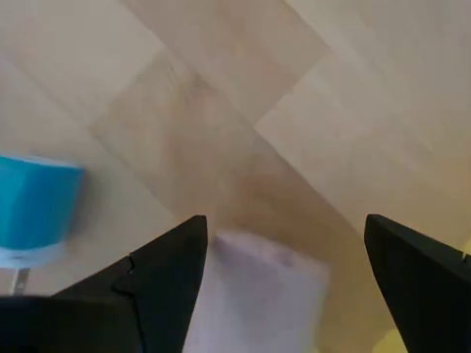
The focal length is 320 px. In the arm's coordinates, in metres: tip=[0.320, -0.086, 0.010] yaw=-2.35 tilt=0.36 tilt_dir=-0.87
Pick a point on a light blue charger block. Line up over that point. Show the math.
Light blue charger block: pixel (17, 191)
Spot straight below the gripper: (286, 221)
Gap right in the picture ≈ -0.088 m
Gap up in the picture ≈ 0.014 m
Picture right, in the arm's axes = (cos(yaw), sin(yaw)) = (cos(-2.35), sin(-2.35)) = (-0.703, -0.711)
Picture up, in the arm's axes = (-sin(yaw), cos(yaw)) = (0.711, -0.703)
Move = gap right × picture right + gap up × picture up = -0.088 × (-0.703, -0.711) + 0.014 × (0.711, -0.703) = (0.072, 0.053) m
New position = tip + move = (0.320, -0.086) + (0.072, 0.053) = (0.392, -0.033) m
Distance to move = √(0.072² + 0.053²) = 0.089 m
Lined up to begin with (within 0.02 m)? 0.089 ≥ 0.02, so no
